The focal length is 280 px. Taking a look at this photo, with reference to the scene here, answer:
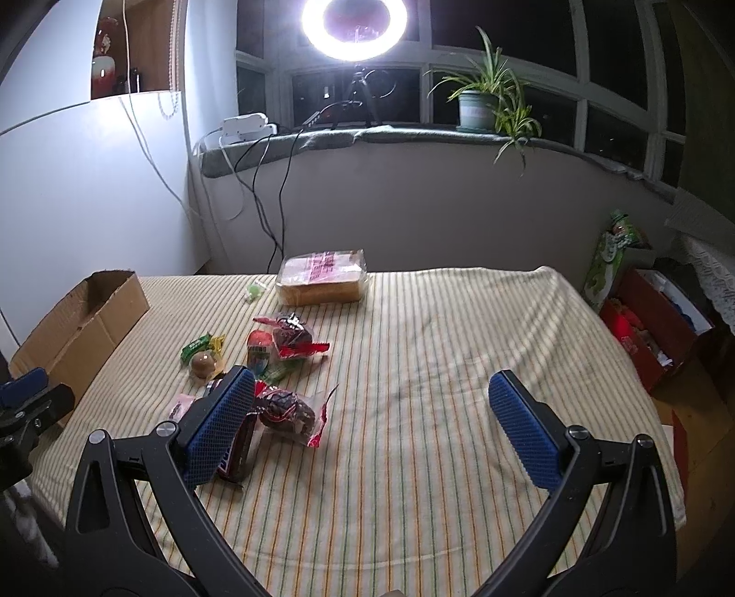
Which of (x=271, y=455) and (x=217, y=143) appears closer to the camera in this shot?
(x=271, y=455)

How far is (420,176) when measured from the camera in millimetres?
599

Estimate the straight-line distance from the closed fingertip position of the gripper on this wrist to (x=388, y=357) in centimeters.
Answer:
14.3

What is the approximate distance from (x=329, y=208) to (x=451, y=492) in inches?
24.49

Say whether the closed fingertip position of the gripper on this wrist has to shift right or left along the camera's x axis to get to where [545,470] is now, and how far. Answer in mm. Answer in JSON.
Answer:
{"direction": "right", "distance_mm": 48}

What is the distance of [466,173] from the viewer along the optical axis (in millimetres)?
586

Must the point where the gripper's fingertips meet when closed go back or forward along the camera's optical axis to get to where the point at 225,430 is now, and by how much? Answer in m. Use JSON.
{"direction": "back", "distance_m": 0.053}

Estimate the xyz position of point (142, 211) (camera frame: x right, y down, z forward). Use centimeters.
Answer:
(-51.0, -17.7, 46.5)

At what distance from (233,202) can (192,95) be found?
35.7 centimetres

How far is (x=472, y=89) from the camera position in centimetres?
52.0

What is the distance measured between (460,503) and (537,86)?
63.85 inches

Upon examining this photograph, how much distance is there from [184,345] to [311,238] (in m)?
0.466

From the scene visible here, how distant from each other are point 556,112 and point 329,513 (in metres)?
1.715

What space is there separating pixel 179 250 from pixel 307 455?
0.668 m

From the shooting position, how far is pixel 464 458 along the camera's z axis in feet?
0.567

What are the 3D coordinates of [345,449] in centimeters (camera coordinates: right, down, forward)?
(-1.8, 11.9, 18.8)

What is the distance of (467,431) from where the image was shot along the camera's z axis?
7.56 inches

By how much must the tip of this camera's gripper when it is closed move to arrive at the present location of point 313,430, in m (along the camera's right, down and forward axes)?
(-0.040, 0.061, 0.048)

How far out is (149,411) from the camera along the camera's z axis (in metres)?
0.197

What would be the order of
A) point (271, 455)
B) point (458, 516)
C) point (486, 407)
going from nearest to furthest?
point (458, 516) < point (271, 455) < point (486, 407)

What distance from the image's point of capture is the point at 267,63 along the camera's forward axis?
0.927 m

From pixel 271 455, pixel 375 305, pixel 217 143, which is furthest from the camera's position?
pixel 217 143

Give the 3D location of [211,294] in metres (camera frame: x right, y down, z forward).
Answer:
(-0.230, 0.005, 0.367)

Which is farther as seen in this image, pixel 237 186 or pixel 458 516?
pixel 237 186

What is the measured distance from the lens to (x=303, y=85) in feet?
3.622

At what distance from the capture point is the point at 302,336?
0.839 ft

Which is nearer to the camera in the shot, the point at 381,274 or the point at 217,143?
the point at 381,274
